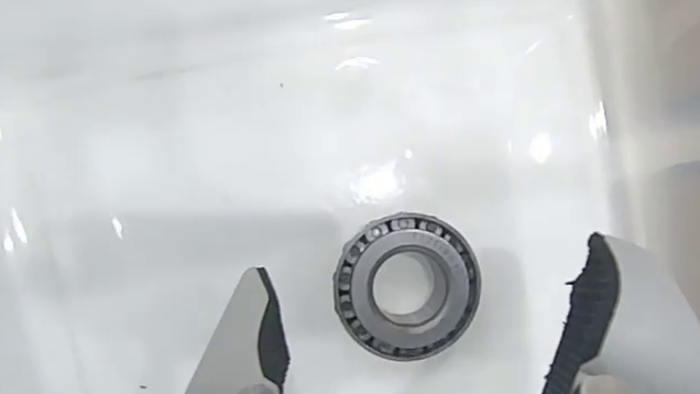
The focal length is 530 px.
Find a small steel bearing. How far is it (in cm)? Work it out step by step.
Position in the image: (424, 331)
Edge pixels: (407, 212), (407, 360)
Apparent size = 360 − 212 = 148 px
Actual size ≈ 4.0 cm
Depth = focal length × actual size ÷ apparent size = 530 × 4.0 ÷ 148 = 14.3 cm
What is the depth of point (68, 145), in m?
0.136
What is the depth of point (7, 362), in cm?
13.8
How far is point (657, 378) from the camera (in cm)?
8.9
